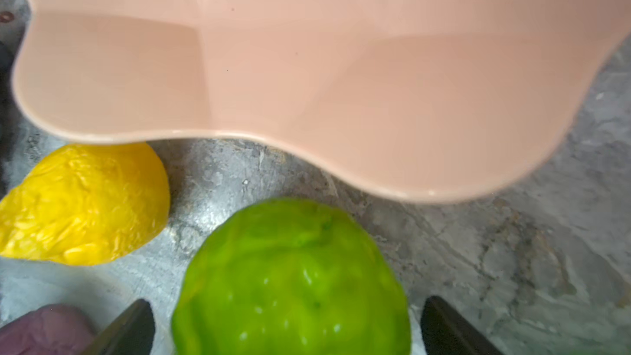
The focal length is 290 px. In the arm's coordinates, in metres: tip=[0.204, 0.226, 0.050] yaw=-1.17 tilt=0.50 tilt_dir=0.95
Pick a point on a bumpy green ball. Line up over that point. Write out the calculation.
Bumpy green ball: pixel (290, 312)
Going straight down, the gripper lands at: (281, 314)
Offset right in the image: about 0.009 m
Offset up in the image: about 0.016 m
Image right, in the arm's axes = (cos(yaw), sin(yaw)) = (cos(-1.17), sin(-1.17)) = (0.390, -0.921)
Image up, in the arm's axes = (-sin(yaw), cos(yaw)) = (0.921, 0.390)
Move = offset right * image right + offset up * image up = 0.009 * (0.390, -0.921) + 0.016 * (0.921, 0.390) = (0.018, -0.002) m
Target = tip + move = (0.204, 0.226) + (0.018, -0.002) = (0.222, 0.224) m
Distance to move = sqrt(0.018^2 + (-0.002)^2) = 0.018 m
Lined up before moving (within 0.02 m)? 0.018 < 0.02, so yes
